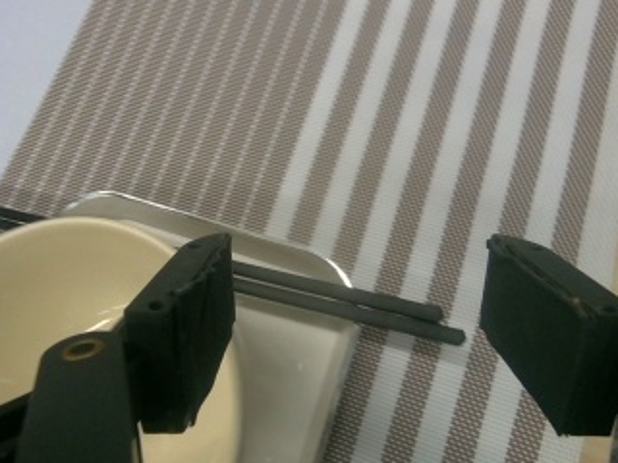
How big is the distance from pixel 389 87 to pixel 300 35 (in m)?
0.058

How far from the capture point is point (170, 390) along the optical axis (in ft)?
0.229

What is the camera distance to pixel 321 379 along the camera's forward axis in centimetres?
17.7

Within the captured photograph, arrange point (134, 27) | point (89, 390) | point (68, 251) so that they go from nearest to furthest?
1. point (89, 390)
2. point (68, 251)
3. point (134, 27)

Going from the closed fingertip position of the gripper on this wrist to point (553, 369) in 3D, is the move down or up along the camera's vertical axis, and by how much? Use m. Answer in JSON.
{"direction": "down", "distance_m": 0.018}

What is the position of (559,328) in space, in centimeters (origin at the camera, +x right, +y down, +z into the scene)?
(4.3, 1.7, 7.0)

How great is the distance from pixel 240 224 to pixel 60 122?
12.3 centimetres

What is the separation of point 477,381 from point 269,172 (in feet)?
0.434

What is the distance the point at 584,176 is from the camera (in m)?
0.185

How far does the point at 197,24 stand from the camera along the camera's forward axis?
0.239 meters

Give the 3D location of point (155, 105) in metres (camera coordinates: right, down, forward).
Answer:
(-0.083, -0.068, 0.228)

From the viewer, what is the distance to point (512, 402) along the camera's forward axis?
166 mm

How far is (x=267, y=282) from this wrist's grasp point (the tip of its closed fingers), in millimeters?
72

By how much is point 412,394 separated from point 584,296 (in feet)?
0.392

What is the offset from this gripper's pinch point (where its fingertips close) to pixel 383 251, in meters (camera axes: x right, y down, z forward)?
(0.022, 0.003, 0.078)

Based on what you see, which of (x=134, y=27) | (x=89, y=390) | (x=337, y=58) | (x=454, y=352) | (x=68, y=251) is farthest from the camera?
(x=134, y=27)

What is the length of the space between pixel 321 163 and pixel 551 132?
10.9 cm

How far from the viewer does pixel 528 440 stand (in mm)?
162

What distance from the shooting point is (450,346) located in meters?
0.175

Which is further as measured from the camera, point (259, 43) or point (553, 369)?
point (259, 43)

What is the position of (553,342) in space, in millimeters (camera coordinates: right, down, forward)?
(43, 19, 72)

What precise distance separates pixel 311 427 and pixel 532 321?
0.399 feet

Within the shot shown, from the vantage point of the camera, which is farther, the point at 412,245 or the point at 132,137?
the point at 132,137

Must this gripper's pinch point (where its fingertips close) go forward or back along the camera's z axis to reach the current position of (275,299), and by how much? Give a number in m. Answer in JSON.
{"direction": "forward", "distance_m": 0.063}

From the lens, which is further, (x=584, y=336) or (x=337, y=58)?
(x=337, y=58)

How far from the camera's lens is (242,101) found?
0.221 metres

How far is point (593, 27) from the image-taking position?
0.668 ft
